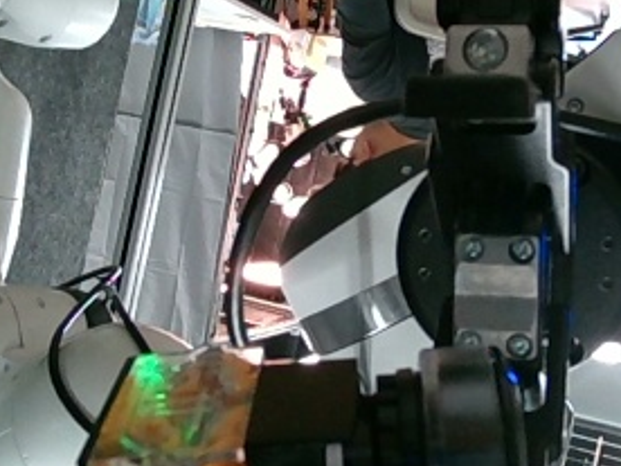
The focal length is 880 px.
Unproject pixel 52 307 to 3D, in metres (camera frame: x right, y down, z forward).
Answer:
(-0.183, 0.052, 0.645)

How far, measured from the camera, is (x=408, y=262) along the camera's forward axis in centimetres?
28.1

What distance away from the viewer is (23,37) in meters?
0.76

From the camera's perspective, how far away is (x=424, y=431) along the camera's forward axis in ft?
0.45

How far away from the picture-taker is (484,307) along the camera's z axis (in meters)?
0.24

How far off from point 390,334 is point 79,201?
127.9 centimetres

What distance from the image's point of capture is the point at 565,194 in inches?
9.56

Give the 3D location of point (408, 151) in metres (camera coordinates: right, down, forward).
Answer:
(0.033, -0.027, 0.289)

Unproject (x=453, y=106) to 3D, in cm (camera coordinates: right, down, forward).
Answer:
(3.6, -3.1, 21.3)

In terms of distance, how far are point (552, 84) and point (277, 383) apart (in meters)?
0.12

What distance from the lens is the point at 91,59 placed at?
1427 millimetres

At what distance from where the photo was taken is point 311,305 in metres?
0.30

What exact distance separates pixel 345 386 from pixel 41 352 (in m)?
0.51

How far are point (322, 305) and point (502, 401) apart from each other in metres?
0.17

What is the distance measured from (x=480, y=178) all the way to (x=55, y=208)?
1289 mm

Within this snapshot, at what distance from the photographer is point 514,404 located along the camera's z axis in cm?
13.9

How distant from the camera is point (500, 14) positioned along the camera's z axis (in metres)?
0.24
